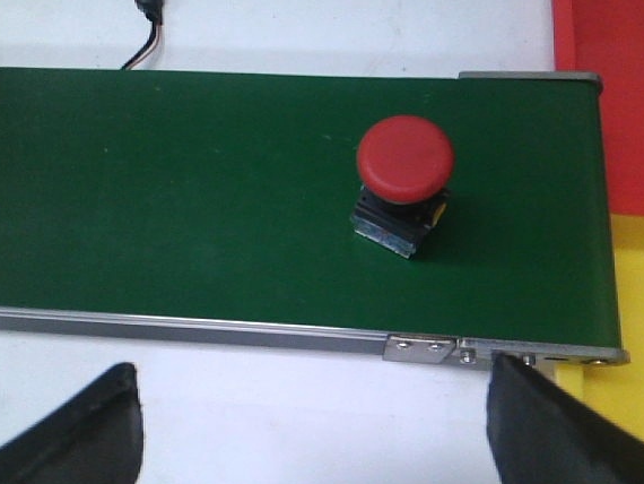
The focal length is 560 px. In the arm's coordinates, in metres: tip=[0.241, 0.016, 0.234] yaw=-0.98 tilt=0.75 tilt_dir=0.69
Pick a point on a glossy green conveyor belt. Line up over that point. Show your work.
Glossy green conveyor belt: pixel (153, 193)
Going straight down, the gripper lands at: (360, 450)
Gap right in the image ≈ -0.105 m
Gap up in the image ≈ 0.132 m
Image right, in the arm's axes = (cos(yaw), sin(yaw)) = (cos(-0.98), sin(-0.98)) = (0.557, -0.830)
Image up, in the arm's axes = (-sin(yaw), cos(yaw)) = (0.830, 0.557)
Move = gap right * image right + gap up * image up = -0.105 * (0.557, -0.830) + 0.132 * (0.830, 0.557) = (0.051, 0.161) m
Goal = tip + move = (0.241, 0.016) + (0.051, 0.161) = (0.292, 0.177) m
Distance to move = sqrt(0.051^2 + 0.161^2) = 0.169 m
Lined up already (within 0.02 m)? 0.169 >= 0.02, so no
